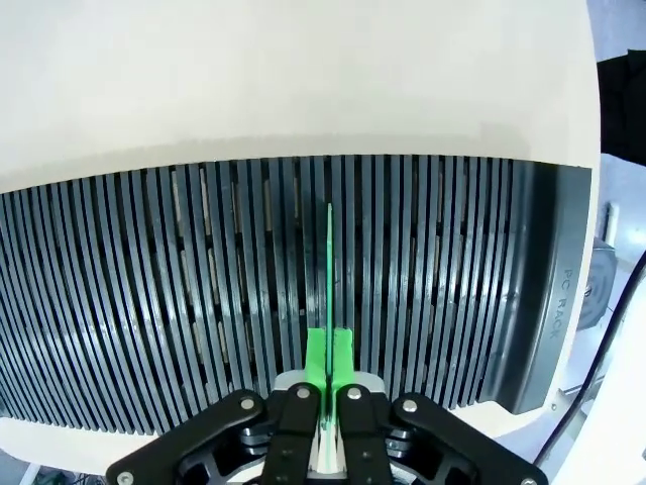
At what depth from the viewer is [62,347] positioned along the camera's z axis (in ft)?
0.617

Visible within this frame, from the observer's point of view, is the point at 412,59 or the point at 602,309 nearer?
the point at 412,59

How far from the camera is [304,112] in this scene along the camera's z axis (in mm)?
190

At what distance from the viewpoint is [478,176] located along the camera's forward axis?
19.2cm

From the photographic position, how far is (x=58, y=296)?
0.180 metres

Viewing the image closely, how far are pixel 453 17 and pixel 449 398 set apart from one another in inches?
10.09

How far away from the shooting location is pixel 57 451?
0.770ft

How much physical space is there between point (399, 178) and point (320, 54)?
0.083 m

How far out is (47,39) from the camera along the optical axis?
150mm

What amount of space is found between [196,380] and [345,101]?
7.43 inches

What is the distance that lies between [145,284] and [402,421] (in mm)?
158

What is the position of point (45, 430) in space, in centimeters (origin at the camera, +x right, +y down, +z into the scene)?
(-24.9, 16.2, 22.6)

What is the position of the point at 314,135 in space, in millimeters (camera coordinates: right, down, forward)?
(-5, -64, 195)

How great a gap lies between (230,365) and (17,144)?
202 mm

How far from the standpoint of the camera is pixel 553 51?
0.193 metres

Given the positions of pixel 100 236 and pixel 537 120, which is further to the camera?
pixel 537 120

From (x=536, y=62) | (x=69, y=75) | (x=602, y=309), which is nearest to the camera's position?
(x=69, y=75)

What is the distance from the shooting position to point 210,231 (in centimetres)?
18.7

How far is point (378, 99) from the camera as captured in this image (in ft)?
0.632

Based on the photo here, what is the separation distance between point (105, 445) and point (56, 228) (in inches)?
7.51

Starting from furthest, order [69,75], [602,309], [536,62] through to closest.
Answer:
[602,309] > [536,62] > [69,75]

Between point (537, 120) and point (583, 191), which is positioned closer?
point (583, 191)

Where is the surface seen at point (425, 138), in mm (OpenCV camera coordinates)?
(61, -67, 203)
